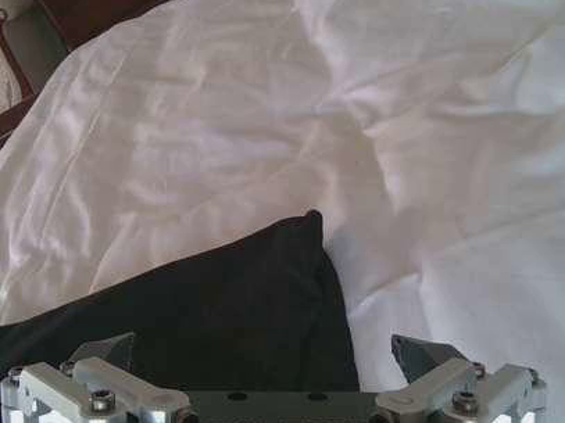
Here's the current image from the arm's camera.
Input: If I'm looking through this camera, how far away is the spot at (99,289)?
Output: 50.0cm
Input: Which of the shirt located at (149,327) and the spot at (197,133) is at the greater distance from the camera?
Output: the spot at (197,133)
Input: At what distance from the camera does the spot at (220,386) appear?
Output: 32.3cm
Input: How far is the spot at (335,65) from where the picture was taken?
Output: 64.9cm
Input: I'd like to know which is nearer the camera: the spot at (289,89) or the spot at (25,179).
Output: the spot at (289,89)
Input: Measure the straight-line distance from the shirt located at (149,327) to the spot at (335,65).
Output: 39.7cm
